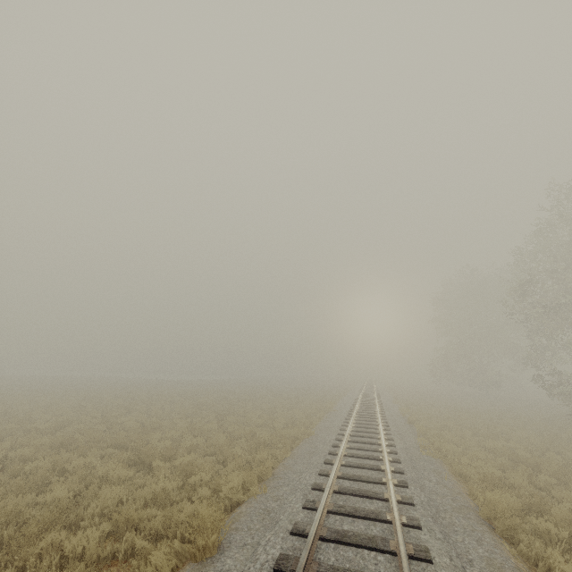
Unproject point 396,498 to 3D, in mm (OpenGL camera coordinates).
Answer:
(2726, -5242, -7062)

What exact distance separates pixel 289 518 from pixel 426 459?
7.34 m

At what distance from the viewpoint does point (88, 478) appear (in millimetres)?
8180

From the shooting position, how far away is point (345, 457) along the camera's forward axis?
10.3 meters

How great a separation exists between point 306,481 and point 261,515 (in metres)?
2.02

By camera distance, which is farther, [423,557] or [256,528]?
[256,528]

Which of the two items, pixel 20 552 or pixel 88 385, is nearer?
pixel 20 552

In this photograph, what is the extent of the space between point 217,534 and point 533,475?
11666mm

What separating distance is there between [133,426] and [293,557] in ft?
42.7

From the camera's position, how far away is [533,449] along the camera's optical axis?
13680mm

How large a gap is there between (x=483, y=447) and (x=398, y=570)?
1251 centimetres

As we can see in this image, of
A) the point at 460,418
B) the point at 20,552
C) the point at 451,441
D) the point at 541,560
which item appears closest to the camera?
the point at 20,552

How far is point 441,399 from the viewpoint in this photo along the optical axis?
110ft

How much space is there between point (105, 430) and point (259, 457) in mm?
9247

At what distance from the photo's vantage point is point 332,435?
13.4 m

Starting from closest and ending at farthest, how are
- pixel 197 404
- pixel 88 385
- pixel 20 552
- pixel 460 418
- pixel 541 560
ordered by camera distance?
1. pixel 20 552
2. pixel 541 560
3. pixel 460 418
4. pixel 197 404
5. pixel 88 385

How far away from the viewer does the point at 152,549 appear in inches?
210

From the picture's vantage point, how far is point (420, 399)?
103 ft

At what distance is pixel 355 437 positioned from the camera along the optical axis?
43.3ft

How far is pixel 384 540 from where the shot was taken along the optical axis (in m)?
5.35

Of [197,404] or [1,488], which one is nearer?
[1,488]
